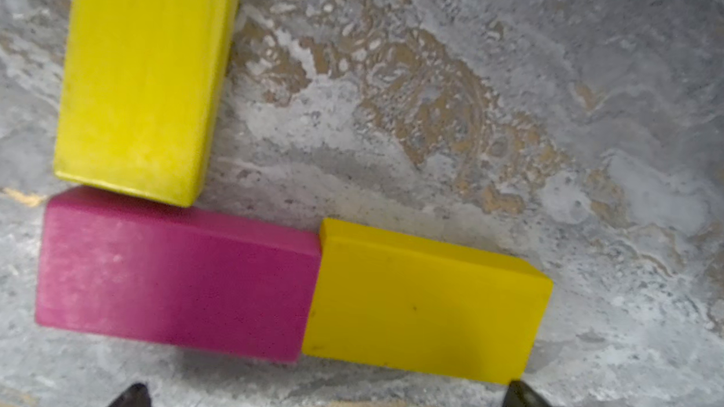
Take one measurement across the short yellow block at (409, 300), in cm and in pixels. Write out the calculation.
Actual size ≈ 6.1 cm
Edges: (316, 286), (541, 320)
Size in the image = √((541 - 316)² + (320 - 286)²) = 228 px
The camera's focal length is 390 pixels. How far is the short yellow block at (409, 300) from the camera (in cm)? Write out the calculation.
Distance from the camera = focal length · actual size / size in the image = 390 · 6.1 / 228 = 10.4 cm
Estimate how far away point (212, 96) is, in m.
0.084
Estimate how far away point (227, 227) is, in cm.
9.4
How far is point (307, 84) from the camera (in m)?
0.099
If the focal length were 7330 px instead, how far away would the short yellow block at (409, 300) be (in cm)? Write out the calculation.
Distance from the camera = focal length · actual size / size in the image = 7330 · 6.1 / 228 = 196.1 cm
